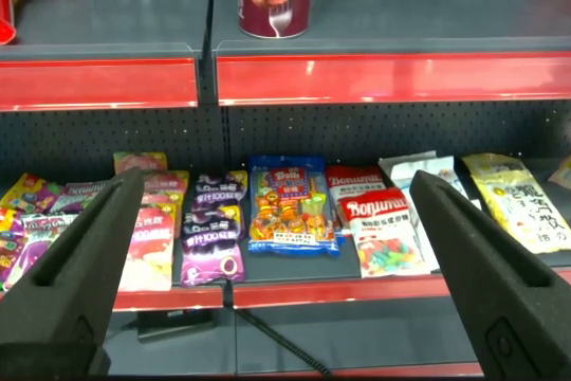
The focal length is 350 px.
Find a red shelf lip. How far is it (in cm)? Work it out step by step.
Position in the image: (412, 77)
Edges: (404, 53), (405, 101)
Apparent size = sqrt((405 - 404)**2 + (101 - 53)**2) = 48 px
Physical size ~ 3.9 cm
Depth = focal length * physical size / apparent size = 350 * 3.9 / 48 = 28.4 cm
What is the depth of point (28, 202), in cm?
69.5
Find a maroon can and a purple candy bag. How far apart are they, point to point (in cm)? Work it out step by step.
Maroon can: at (273, 19), depth ~ 29.3 cm
Purple candy bag: at (213, 255), depth ~ 60.5 cm
Offset in the image plane ~ 26.8 cm
Depth offset = 60.5 - 29.3 = 31.2 cm
Straight-line distance = sqrt(offset in the image plane**2 + depth offset**2) = sqrt(26.8**2 + 31.2**2) = 41.1 cm
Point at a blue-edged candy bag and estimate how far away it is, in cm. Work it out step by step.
Position in the image: (292, 223)
Edges: (252, 205), (330, 206)
Apparent size = sqrt((330 - 252)**2 + (206 - 205)**2) = 78 px
Physical size ~ 15.0 cm
Depth = focal length * physical size / apparent size = 350 * 15.0 / 78 = 67.3 cm
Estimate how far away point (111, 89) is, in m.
0.293
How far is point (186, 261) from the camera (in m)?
0.599
